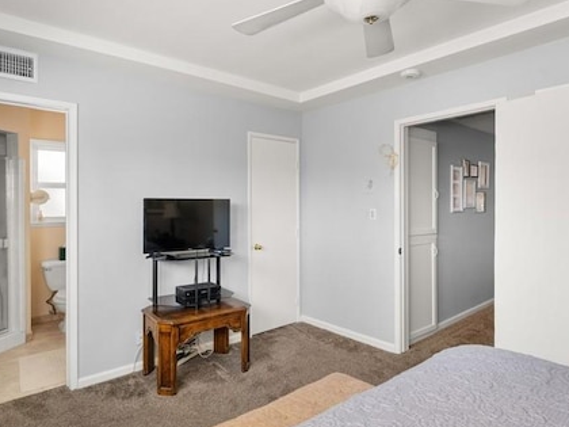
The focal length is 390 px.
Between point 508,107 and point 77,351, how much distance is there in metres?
3.53

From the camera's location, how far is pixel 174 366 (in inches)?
108

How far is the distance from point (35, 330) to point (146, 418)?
2.53 m

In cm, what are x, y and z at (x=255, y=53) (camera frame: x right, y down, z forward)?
(-22, -121, 298)

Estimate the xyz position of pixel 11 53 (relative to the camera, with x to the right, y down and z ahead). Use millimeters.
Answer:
(-1791, -1046, 2632)

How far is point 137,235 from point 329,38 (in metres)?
2.11

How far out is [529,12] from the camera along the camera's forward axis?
2.34m

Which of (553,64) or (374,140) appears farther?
(374,140)

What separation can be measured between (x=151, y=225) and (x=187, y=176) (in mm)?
661

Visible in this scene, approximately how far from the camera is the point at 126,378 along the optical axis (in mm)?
3010

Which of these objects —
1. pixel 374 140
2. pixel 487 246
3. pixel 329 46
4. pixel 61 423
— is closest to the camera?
pixel 61 423

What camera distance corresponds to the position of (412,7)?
230 cm

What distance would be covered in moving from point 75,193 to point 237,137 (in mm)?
1560

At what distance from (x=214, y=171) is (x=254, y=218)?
2.08ft

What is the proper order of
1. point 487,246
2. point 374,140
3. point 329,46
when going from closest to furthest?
point 329,46, point 374,140, point 487,246

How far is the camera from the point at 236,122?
151 inches

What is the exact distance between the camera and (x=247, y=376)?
9.88 feet

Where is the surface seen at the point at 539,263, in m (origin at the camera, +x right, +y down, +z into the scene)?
(1.66, 0.33, 2.45)

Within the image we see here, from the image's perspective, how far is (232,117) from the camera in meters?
3.80

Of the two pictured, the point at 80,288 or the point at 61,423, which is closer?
the point at 61,423

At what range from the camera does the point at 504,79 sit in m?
2.74

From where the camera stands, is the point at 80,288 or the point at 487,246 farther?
the point at 487,246

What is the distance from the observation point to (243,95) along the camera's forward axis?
3.71 meters
